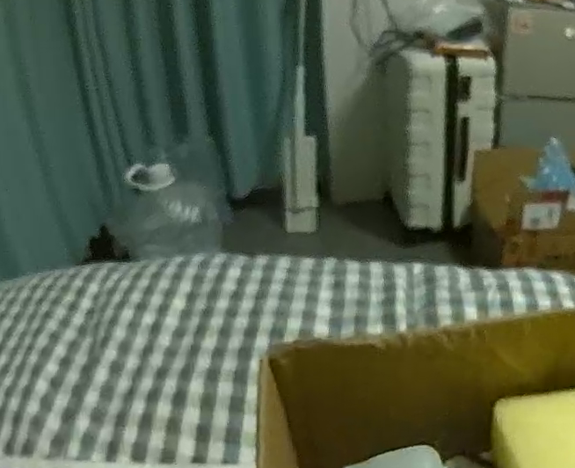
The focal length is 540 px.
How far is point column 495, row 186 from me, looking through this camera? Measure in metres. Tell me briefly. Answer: Its depth is about 1.54 metres.
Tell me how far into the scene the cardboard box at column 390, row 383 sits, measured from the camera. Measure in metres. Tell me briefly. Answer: I'd say 0.21 metres.
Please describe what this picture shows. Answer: The picture shows a room with a checkered fabric surface and an open cardboard box in the foreground, and teal curtains, a white suitcase and assorted items in the background.
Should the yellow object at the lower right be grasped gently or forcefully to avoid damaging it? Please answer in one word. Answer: Gently
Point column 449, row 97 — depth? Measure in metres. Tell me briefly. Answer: Roughly 1.52 metres from the viewpoint.
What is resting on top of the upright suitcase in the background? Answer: A clear plastic bag is among the items on top of the suitcase.
